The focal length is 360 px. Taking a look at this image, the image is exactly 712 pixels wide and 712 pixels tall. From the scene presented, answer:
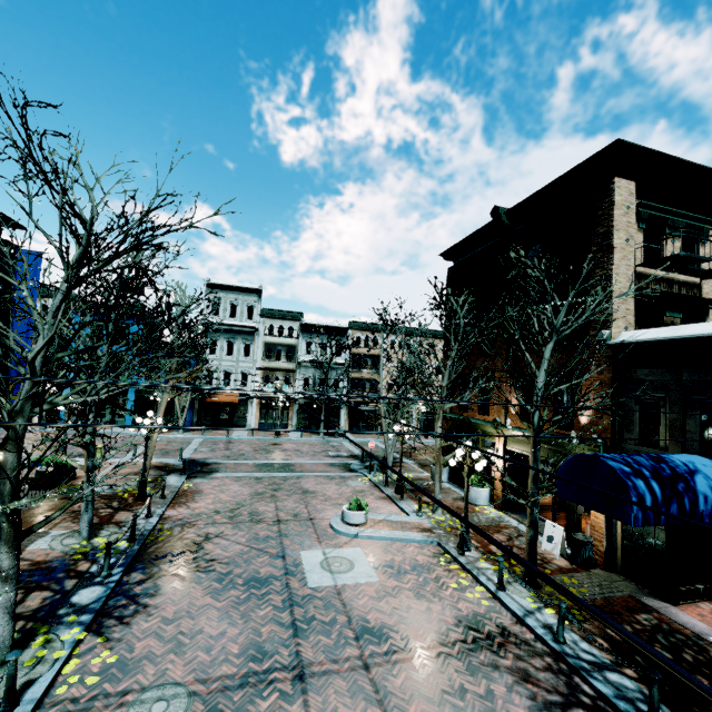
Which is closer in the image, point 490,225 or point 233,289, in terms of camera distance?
point 490,225

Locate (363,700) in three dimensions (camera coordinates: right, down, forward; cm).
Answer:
(13, 621, 643)

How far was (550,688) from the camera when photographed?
6957 millimetres

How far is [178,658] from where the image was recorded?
709cm

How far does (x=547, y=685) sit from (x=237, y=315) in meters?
34.1

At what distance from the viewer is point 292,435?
33344 mm

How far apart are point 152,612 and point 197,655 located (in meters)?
1.96

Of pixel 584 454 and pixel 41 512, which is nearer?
pixel 584 454

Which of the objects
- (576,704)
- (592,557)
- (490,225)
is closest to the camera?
(576,704)

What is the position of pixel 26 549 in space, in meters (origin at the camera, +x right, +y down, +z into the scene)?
(-9.72, 5.69, 10.49)

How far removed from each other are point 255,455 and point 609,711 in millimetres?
21783

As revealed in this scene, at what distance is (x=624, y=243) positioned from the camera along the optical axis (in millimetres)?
12008

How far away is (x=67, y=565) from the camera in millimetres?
9836

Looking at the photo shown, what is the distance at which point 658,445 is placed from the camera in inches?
420

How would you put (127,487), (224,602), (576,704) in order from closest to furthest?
(576,704) < (224,602) < (127,487)

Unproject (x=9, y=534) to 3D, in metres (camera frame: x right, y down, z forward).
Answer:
(-6.22, 3.21, 6.39)

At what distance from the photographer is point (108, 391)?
34.9ft

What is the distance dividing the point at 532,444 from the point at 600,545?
15.5 ft

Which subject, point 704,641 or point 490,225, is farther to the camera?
point 490,225

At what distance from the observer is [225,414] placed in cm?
3606

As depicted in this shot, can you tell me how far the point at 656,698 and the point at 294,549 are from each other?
9247mm

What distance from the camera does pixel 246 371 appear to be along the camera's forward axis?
1393 inches

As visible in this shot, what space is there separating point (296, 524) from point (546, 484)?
356 inches
